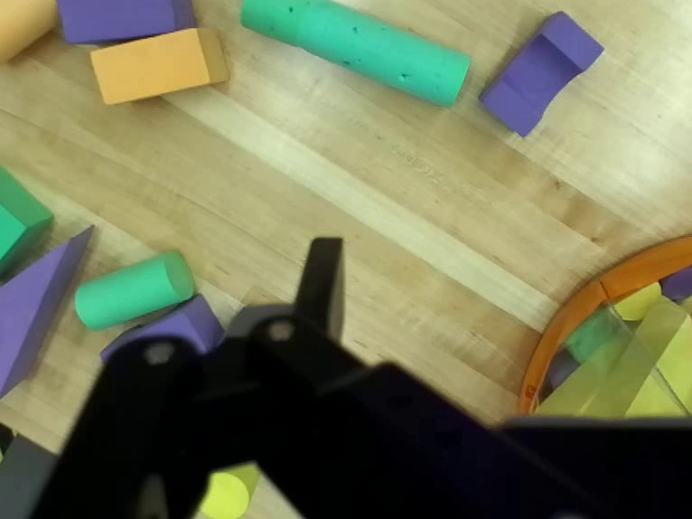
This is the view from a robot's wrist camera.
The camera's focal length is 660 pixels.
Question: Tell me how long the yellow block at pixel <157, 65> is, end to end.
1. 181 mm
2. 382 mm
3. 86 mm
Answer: 3.

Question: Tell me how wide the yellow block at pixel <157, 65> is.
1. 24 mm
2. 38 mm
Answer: 2.

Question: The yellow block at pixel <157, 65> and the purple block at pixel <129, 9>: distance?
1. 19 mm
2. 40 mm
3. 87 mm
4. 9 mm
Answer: 2.

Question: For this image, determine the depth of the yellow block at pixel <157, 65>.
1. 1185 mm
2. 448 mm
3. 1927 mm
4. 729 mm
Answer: 2.

